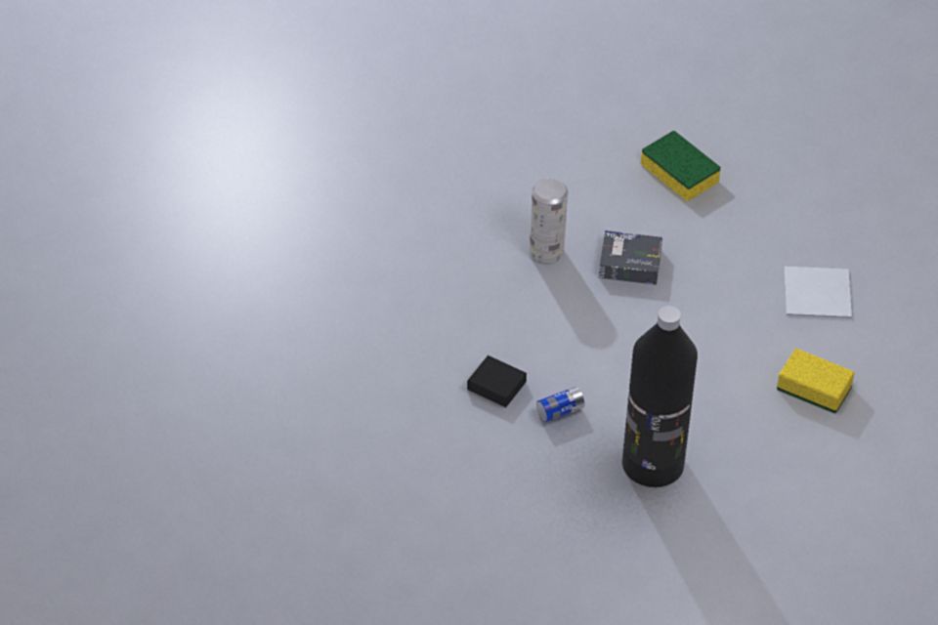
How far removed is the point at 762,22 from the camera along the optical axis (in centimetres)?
482.8

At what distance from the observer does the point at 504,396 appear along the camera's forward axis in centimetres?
424.4

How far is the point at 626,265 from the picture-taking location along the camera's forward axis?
441.5 centimetres

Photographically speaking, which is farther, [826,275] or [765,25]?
[765,25]

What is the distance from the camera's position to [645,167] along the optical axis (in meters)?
4.592

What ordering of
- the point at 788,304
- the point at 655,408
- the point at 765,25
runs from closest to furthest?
the point at 655,408 → the point at 788,304 → the point at 765,25

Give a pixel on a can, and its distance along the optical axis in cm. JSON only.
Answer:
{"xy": [548, 220], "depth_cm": 438.0}

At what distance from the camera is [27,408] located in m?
4.236

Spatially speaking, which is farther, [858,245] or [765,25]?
[765,25]

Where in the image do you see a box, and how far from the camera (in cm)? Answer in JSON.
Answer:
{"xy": [496, 381], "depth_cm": 426.3}

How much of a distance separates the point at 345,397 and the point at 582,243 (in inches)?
18.46

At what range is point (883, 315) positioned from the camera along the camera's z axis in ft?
14.428

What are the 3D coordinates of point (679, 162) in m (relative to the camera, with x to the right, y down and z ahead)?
(0.322, -0.229, 4.559)

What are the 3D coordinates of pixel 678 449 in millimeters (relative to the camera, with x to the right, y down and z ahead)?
(290, 190, 4122)

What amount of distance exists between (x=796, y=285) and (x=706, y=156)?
0.272m

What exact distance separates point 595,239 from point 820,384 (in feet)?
1.449

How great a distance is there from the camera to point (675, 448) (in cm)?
411.5

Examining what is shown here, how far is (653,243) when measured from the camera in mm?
4446

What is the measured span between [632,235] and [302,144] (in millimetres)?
546
